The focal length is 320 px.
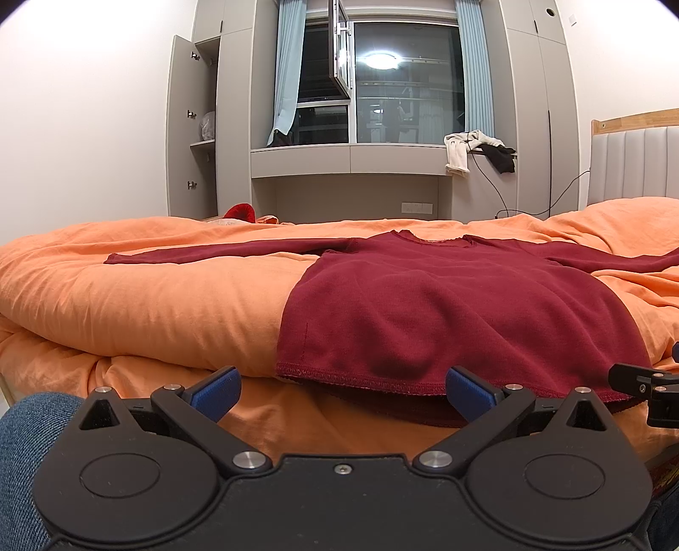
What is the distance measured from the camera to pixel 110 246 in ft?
1.689

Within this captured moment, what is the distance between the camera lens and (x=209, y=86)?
2084 mm

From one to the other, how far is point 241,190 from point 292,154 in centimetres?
45.1

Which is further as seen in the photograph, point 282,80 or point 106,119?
point 282,80

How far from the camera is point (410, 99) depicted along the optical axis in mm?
2501

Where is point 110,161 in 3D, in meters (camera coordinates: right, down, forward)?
(-1.387, -0.790, 1.338)

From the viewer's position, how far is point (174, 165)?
1932 mm

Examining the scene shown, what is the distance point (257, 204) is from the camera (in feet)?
7.316

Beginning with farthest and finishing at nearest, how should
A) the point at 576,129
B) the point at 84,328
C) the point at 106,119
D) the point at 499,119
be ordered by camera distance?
the point at 499,119, the point at 576,129, the point at 106,119, the point at 84,328

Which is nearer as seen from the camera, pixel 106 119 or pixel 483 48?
pixel 106 119

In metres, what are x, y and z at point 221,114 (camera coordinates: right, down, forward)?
(-0.937, -1.340, 1.927)

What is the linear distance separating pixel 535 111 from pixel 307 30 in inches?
82.30

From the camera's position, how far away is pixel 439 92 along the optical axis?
245.3 cm

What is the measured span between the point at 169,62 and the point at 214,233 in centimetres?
198.3

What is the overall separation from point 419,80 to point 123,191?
2611mm

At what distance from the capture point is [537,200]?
1.891 meters

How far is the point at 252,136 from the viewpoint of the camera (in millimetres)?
2012

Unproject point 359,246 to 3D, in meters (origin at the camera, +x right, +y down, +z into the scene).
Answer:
(0.018, -0.092, 0.565)

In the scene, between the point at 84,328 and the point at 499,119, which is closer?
the point at 84,328

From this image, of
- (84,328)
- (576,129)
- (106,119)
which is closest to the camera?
(84,328)

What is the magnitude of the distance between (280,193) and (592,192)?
2327mm

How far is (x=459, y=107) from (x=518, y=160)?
1.068 meters

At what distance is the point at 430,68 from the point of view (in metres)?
2.371
